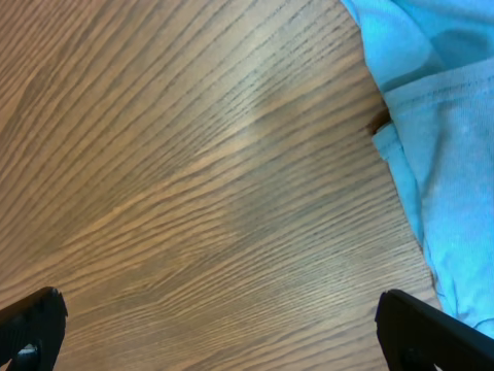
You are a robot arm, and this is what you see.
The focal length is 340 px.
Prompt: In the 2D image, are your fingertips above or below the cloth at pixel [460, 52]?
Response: Below.

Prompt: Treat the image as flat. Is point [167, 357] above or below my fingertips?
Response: Below.

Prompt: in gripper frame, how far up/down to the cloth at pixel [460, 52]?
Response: Up 6.2 cm.

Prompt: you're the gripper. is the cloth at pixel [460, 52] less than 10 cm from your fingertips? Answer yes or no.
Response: No.

